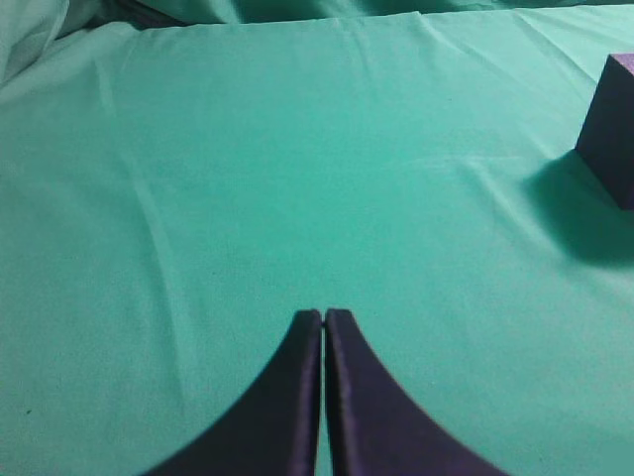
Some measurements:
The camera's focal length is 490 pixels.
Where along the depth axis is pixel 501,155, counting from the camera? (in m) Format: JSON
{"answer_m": 0.39}
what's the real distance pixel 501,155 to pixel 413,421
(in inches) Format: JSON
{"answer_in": 14}
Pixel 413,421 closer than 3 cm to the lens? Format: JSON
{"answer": false}
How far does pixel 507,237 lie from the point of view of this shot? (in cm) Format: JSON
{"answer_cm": 32}
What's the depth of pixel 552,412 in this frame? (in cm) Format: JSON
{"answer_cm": 23}
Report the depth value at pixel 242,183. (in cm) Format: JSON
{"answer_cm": 38}
